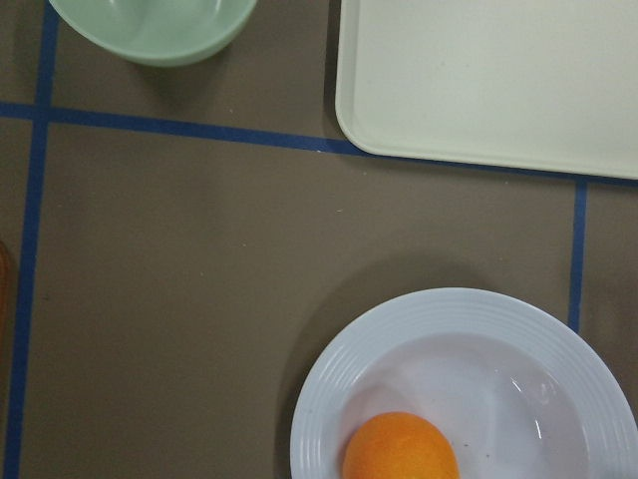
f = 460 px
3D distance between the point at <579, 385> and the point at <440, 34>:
27.8 centimetres
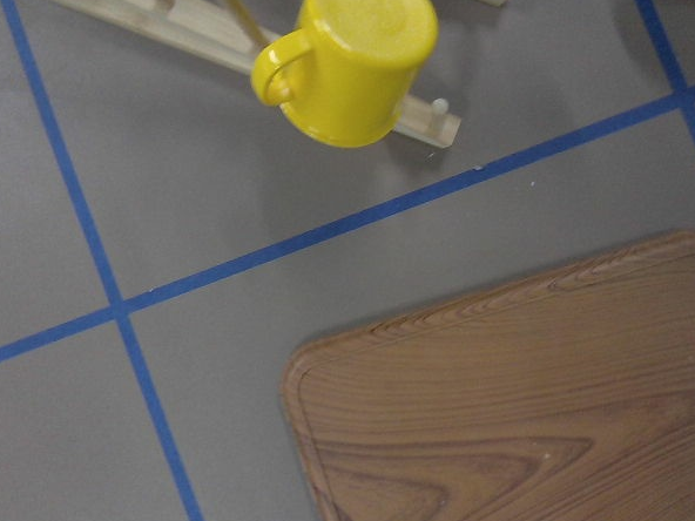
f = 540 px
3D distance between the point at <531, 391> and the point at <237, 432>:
19.7 centimetres
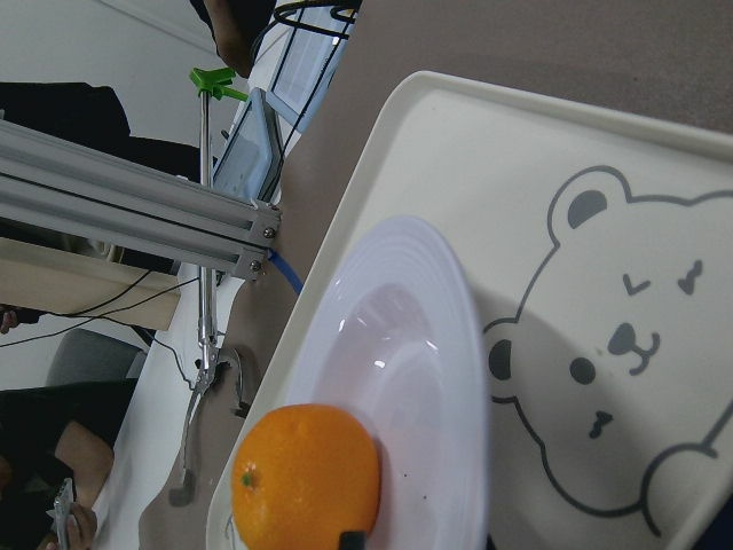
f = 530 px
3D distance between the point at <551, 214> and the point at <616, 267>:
4.0 centimetres
